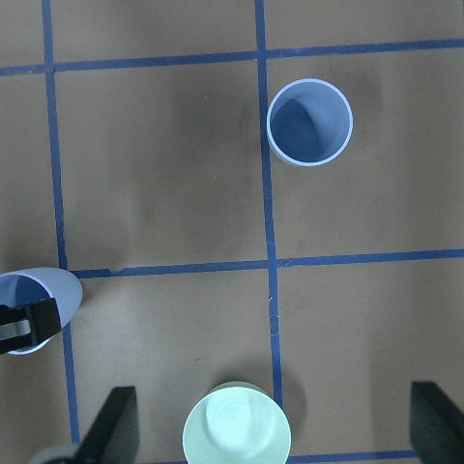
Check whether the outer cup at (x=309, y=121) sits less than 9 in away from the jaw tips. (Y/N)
N
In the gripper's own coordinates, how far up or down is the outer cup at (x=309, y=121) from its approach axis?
up 5.6 in
